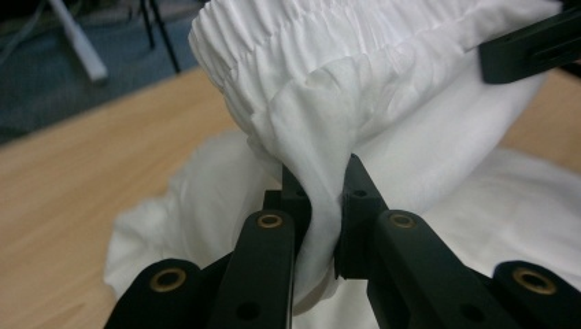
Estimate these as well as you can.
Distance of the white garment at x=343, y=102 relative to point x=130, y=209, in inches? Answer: 9.1 in
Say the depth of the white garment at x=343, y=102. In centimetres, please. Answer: 9.1 cm
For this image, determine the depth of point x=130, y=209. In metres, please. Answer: 0.255 m
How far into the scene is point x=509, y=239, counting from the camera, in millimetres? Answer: 246 mm
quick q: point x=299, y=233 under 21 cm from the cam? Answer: yes
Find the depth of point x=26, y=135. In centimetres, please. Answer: 113.1 cm
